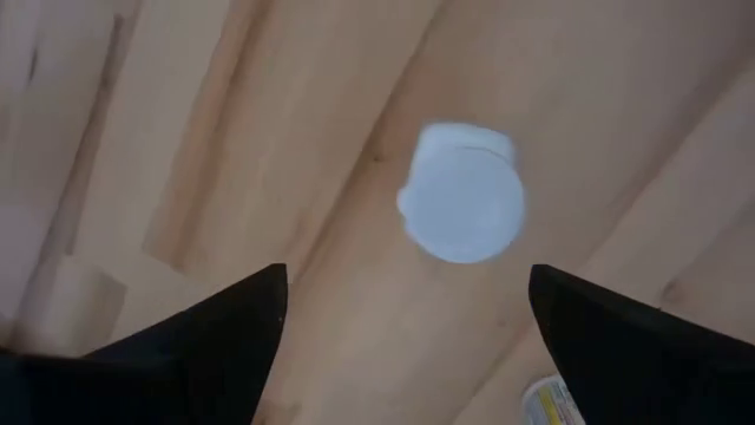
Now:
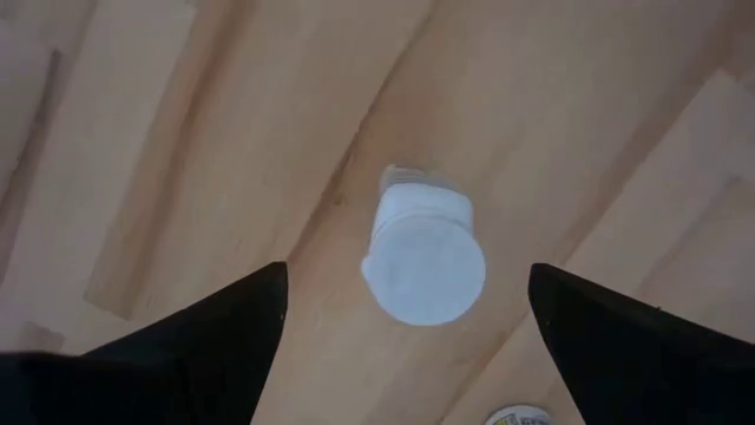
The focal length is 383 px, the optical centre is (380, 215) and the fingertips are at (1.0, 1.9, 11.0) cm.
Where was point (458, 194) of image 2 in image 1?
[499, 135]
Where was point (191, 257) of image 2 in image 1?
[237, 214]
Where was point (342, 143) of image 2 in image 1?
[380, 102]
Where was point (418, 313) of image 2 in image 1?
[456, 248]
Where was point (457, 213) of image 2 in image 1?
[496, 148]
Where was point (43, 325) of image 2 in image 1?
[109, 273]
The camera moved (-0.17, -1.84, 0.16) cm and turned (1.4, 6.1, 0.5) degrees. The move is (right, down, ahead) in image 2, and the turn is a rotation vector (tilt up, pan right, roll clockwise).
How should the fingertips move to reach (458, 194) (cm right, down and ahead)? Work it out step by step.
In image 1: (499, 135)
Lens distortion: small
Corrected for the turn = (499, 135) rotated by (-1.4, -6.1, -0.5) degrees = (454, 146)
Parallax in y = 146 - 194 = -48 px
Pixels from centre = 146 - 215 = -69 px
Depth = (focal length × move down - pixels from centre × move ahead) / parallax = (383 × (-1.84) - (-69) × 0.16) / (-48) = (-704.72 - (-11.04)) / (-48) = -693.68 / (-48) = 14.5 cm
Right of the camera = (x - centre x) × depth / focal length = (458 - 380) × 14.5 / 383 = 3.0 cm
Down from the camera = (y - centre y) × depth / focal length = (194 - 215) × 14.5 / 383 = -0.8 cm
From the fingertips = (right, down, depth) - fingertips = (3.0, -0.8, 14.5) - (1.0, 1.9, 11.0) = (2.0, -2.7, 3.5) cm
Between the fingers? no
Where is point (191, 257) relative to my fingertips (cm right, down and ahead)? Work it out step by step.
In image 1: (237, 214)
Lens distortion: small
Corrected for the turn = (237, 214) rotated by (-1.4, -6.1, -0.5) degrees = (188, 225)
Parallax in y = 225 - 257 = -32 px
Pixels from centre = 225 - 215 = 10 px
Depth = (focal length × move down - pixels from centre × move ahead) / parallax = (383 × (-1.84) - 10 × 0.16) / (-32) = (-704.72 - 1.6) / (-32) = -706.32 / (-32) = 22.1 cm
Right of the camera = (x - centre x) × depth / focal length = (191 - 380) × 22.1 / 383 = -10.9 cm
Down from the camera = (y - centre y) × depth / focal length = (257 - 215) × 22.1 / 383 = 2.4 cm
From the fingertips = (right, down, depth) - fingertips = (-10.9, 2.4, 22.1) - (1.0, 1.9, 11.0) = (-11.9, 0.5, 11.1) cm
Between the fingers? no
